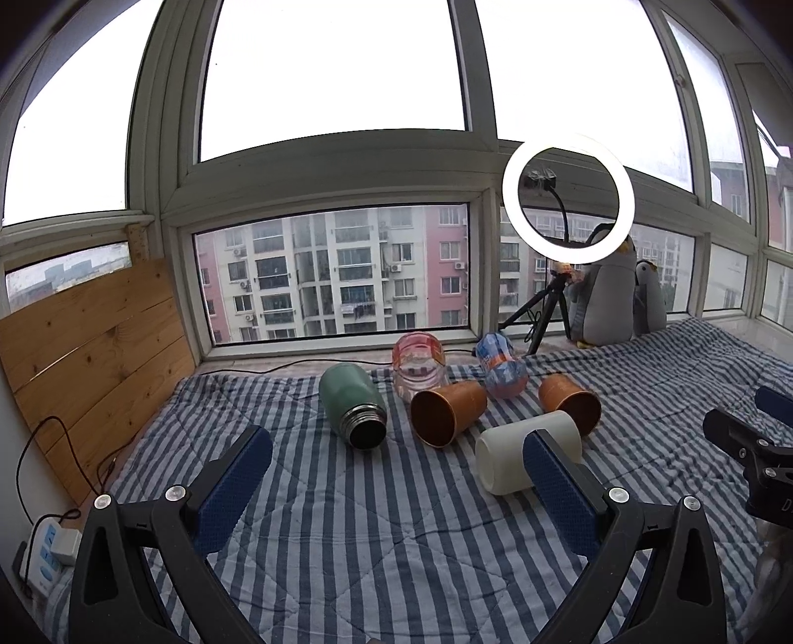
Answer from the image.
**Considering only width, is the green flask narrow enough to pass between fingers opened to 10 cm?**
yes

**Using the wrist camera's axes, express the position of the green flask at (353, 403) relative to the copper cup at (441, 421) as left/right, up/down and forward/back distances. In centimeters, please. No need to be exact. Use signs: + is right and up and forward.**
(-11, +3, -2)

